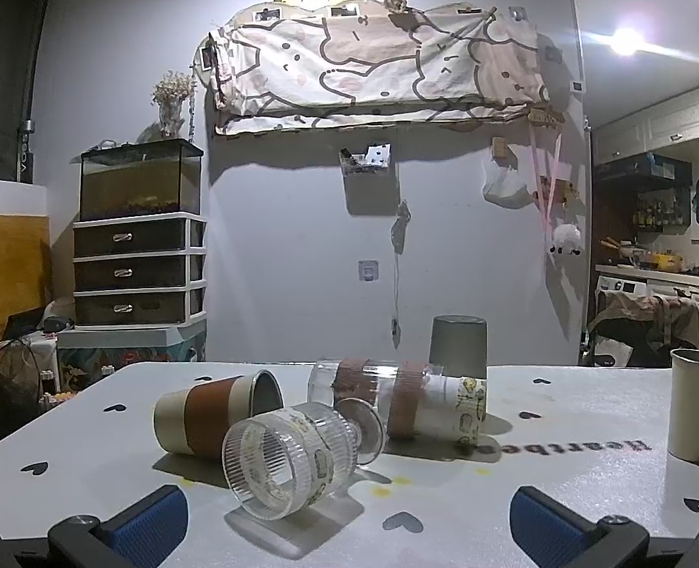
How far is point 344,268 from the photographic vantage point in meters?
1.407

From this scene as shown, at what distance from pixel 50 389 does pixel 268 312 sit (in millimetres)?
654

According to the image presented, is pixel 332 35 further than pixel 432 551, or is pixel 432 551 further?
pixel 332 35

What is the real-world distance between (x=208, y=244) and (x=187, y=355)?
0.345 meters

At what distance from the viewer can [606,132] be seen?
10.342 feet

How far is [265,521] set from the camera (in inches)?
12.41

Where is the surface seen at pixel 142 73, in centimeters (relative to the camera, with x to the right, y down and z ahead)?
(-64.4, -70.0, 137.1)

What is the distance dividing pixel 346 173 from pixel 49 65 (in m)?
1.135

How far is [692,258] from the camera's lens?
104.39 inches

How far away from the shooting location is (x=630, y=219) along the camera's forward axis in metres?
3.385

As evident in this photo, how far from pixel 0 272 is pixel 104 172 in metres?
0.408

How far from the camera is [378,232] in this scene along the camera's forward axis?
1.397 m

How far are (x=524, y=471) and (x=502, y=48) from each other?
1.303 metres

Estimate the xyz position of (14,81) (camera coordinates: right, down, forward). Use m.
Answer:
(-1.094, -0.741, 1.260)

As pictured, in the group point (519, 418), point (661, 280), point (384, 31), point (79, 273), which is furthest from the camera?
point (661, 280)

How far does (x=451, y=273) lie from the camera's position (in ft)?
4.591

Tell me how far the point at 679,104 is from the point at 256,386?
9.549 ft

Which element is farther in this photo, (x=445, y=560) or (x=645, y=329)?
(x=645, y=329)

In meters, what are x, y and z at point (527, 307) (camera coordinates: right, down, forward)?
(0.528, 0.057, 1.394)

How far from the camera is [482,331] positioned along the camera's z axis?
0.540 meters

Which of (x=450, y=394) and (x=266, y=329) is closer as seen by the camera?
(x=450, y=394)

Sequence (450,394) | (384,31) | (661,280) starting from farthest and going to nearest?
(661,280) → (384,31) → (450,394)

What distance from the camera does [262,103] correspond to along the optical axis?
132.8 centimetres
